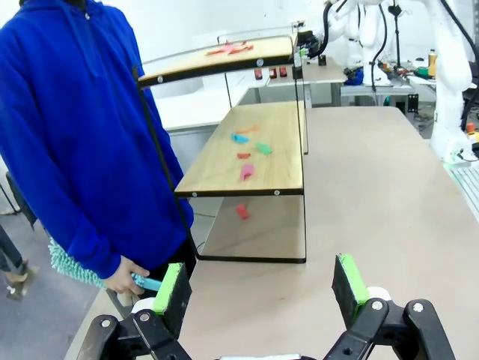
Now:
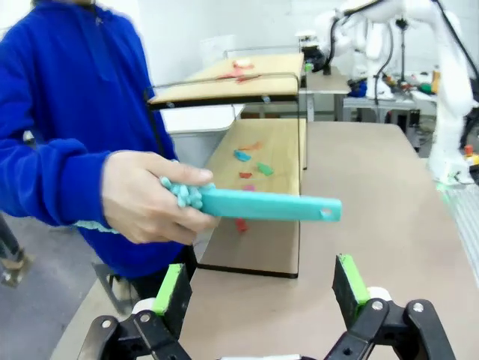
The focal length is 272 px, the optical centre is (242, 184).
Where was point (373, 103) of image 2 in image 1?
[371, 89]
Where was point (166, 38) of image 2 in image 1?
[158, 39]
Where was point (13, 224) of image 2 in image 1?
[15, 238]
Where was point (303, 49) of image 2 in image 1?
[297, 33]
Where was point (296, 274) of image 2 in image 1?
[304, 259]
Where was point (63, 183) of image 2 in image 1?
moved
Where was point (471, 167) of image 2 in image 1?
[473, 145]
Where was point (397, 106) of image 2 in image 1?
[394, 91]
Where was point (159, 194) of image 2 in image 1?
moved
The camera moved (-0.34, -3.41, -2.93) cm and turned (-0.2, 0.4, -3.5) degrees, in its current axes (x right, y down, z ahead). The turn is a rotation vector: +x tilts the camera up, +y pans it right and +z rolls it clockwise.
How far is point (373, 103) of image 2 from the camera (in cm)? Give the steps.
Same point in image 1: (371, 89)
Lens distortion: too large to triangulate
Estimated depth ≈ 185.2 cm
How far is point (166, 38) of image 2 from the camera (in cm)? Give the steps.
Same point in image 1: (158, 39)
Lens distortion: too large to triangulate
Estimated depth ≈ 205.7 cm
